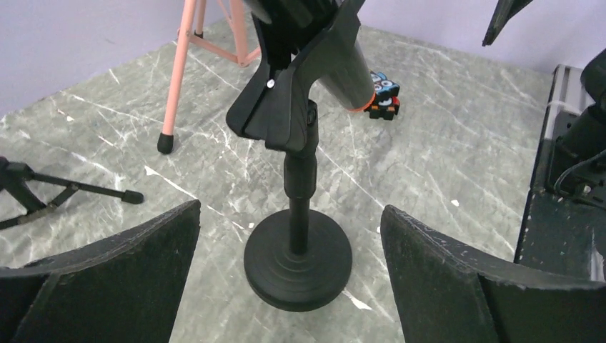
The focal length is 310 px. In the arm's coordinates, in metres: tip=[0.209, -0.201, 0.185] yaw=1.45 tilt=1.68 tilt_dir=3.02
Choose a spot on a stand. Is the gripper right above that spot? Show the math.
Stand: pixel (18, 173)
Spot straight below the gripper: (295, 333)
Offset right in the picture: about -0.263 m
Offset up in the picture: about 0.111 m
Picture right, in the arm's axes = (cos(yaw), sin(yaw)) = (cos(1.45), sin(1.45)) = (0.121, 0.993)
Picture up, in the arm's axes = (-sin(yaw), cos(yaw)) = (-0.993, 0.121)
Move = offset right * picture right + offset up * picture up = -0.263 * (0.121, 0.993) + 0.111 * (-0.993, 0.121) = (-0.142, -0.248) m
Goal = tip + move = (0.209, -0.201) + (-0.142, -0.248) = (0.067, -0.449) m
Length of the move = sqrt((-0.142)^2 + (-0.248)^2) = 0.286 m
Lined up (within 0.02 m)? 0.286 >= 0.02, so no
